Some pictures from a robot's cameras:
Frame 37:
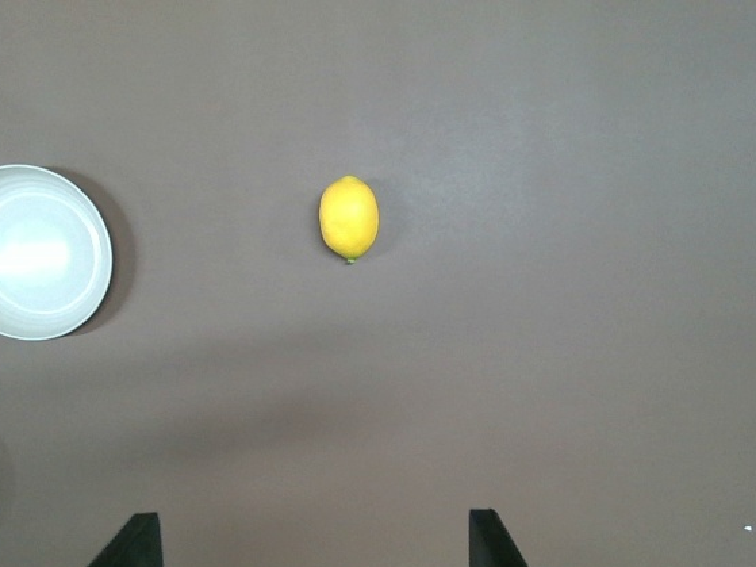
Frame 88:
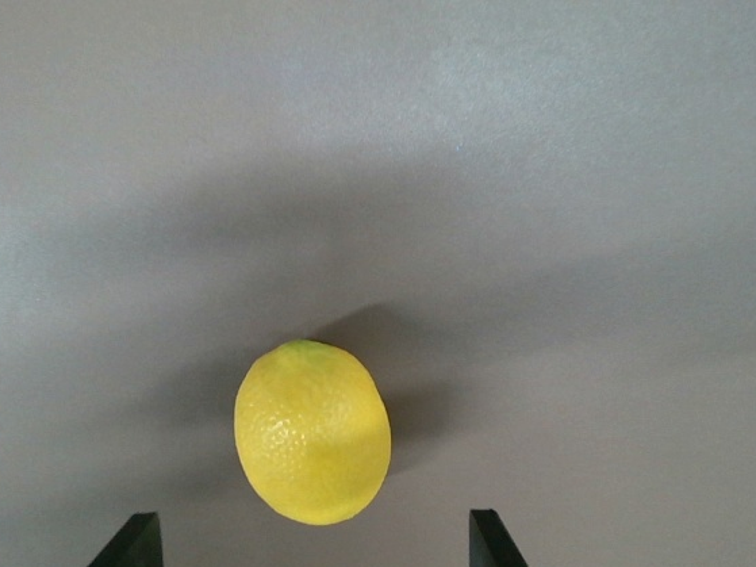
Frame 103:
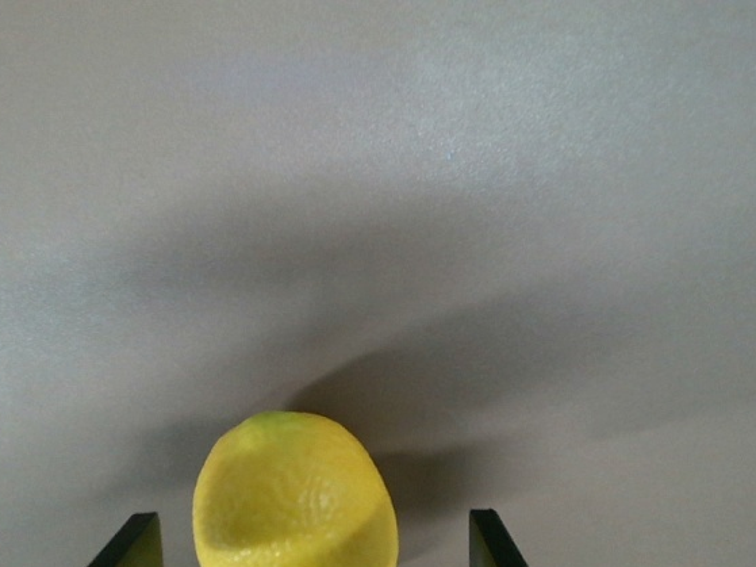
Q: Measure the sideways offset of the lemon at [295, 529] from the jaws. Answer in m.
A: Left 0.005 meters.
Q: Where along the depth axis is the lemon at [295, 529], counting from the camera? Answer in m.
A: 0.152 meters.
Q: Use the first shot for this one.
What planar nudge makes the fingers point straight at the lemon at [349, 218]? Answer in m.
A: Right 0.013 meters, up 0.127 meters.
